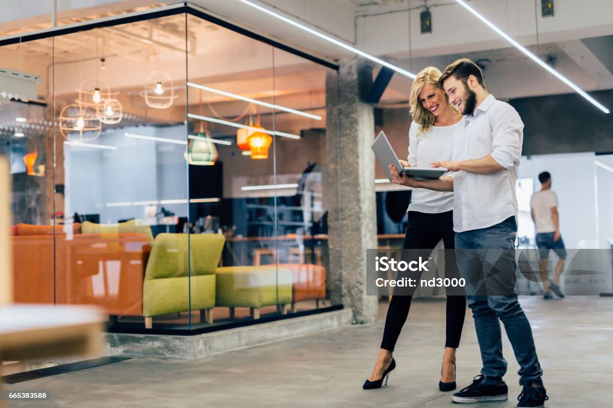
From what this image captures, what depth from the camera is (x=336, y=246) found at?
7309mm

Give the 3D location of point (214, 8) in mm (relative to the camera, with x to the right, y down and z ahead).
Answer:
(-707, -1509, 5500)

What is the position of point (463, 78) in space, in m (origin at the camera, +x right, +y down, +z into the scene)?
(0.72, -0.58, 3.27)

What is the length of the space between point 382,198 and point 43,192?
5336mm

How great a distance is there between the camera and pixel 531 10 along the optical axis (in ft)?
21.6

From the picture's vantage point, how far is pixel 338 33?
22.5 feet

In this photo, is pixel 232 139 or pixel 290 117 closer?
pixel 290 117

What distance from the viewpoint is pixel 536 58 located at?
6719mm

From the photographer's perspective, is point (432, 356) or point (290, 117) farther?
point (290, 117)

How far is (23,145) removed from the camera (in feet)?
29.0

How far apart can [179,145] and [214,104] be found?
3.40 metres

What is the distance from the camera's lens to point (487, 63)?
10820mm

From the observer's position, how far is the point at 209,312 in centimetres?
573

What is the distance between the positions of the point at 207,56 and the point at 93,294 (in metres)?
2.32

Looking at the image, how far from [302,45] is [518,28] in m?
2.02

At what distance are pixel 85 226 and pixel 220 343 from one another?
1.64 metres

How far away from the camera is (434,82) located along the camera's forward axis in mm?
3604

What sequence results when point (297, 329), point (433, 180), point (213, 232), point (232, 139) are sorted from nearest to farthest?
point (433, 180), point (297, 329), point (232, 139), point (213, 232)

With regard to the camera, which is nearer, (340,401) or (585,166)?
(340,401)

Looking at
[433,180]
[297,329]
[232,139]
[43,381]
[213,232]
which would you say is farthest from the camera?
[213,232]

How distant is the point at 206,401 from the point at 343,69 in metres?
4.61

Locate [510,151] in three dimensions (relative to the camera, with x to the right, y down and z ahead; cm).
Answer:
(87, -23, 307)

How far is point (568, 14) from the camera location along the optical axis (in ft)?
21.2
